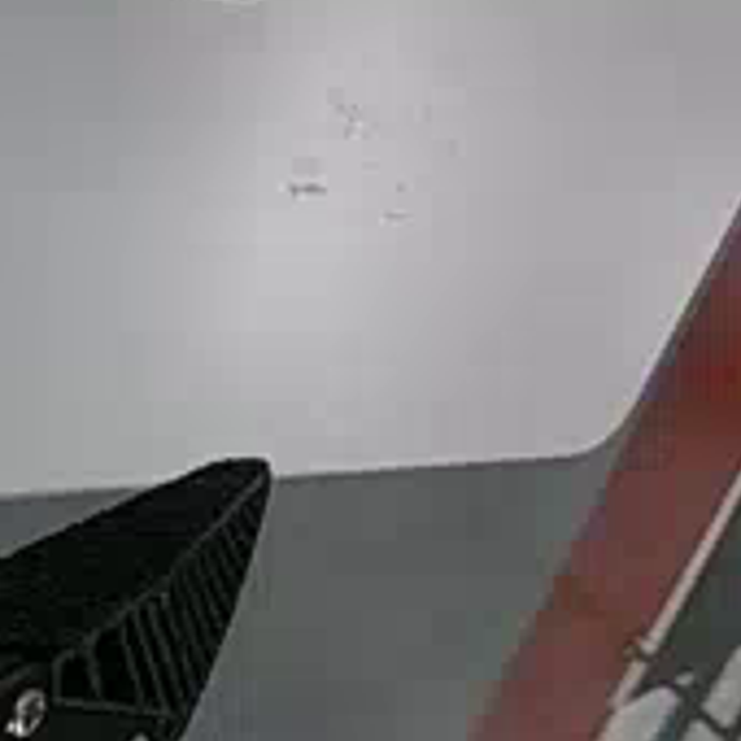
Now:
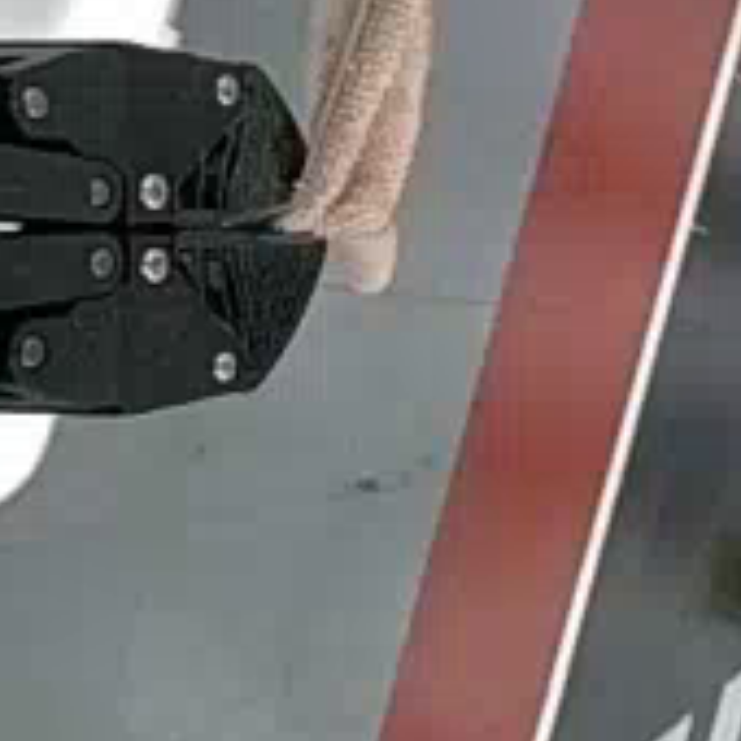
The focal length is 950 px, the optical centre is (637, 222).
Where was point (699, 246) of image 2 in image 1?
out of view
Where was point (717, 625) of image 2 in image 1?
out of view
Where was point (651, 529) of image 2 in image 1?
out of view
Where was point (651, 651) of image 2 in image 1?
out of view
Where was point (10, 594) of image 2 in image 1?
hidden
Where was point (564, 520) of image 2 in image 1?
[734, 435]
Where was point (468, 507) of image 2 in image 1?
[664, 409]
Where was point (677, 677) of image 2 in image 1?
out of view
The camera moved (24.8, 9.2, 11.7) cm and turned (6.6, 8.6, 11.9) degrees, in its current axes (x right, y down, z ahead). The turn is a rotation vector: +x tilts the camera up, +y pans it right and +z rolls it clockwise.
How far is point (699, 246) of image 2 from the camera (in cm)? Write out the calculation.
Same point in image 1: out of view, so can't triangulate
Estimated depth ≈ 320.8 cm
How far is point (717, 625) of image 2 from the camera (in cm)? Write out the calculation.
Same point in image 1: out of view, so can't triangulate
Estimated depth ≈ 428.8 cm
